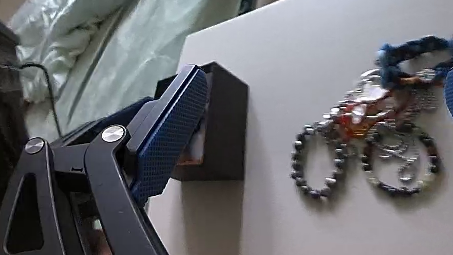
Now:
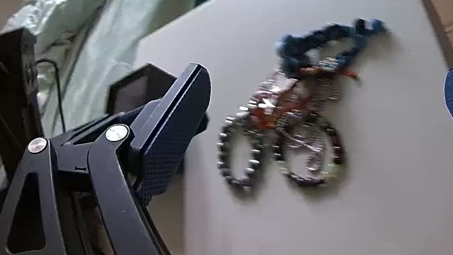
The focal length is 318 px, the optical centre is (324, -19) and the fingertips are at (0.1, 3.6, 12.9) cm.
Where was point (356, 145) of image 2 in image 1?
out of view
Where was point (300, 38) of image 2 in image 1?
[396, 48]
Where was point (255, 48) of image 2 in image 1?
[338, 54]
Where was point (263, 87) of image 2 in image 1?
[349, 95]
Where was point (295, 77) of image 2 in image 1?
[390, 87]
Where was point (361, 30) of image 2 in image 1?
out of view
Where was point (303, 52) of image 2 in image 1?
[398, 62]
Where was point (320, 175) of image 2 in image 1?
[414, 184]
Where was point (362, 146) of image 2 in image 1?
out of view
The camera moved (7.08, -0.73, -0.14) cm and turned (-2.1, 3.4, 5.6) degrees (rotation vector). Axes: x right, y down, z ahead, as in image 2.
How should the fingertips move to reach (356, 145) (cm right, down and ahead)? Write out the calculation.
Match in image 1: out of view, so can't triangulate
Depth by eye ≈ 20.4 cm
Right of the camera ≈ 2.3 cm
Down from the camera ≈ 11.7 cm
From the fingertips = (right, down, depth) − fingertips = (2.3, 11.7, 20.4) − (0.1, 3.6, 12.9) = (2.2, 8.1, 7.5) cm
Between the fingers? no
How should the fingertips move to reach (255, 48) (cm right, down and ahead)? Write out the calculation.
Match in image 1: (338, 54)
Lens distortion: small
Corrected for the turn = (338, 54) rotated by (2.1, -3.4, -5.6) degrees = (326, 41)
Shift in x = 326 − 255 = 71 px
Pixels from centre = 326 − 324 = 2 px
Depth = (focal length × move right − pixels from centre × move ahead) / shift = (318 × 7.08 − 2 × (-0.14)) / 71 = (2251.44 − (-0.28)) / 71 = 2251.72 / 71 = 31.7 cm
Right of the camera ≈ -7.1 cm
Down from the camera ≈ 6.9 cm
From the fingertips = (right, down, depth) − fingertips = (-7.1, 6.9, 31.7) − (0.1, 3.6, 12.9) = (-7.2, 3.3, 18.8) cm
Between the fingers? no
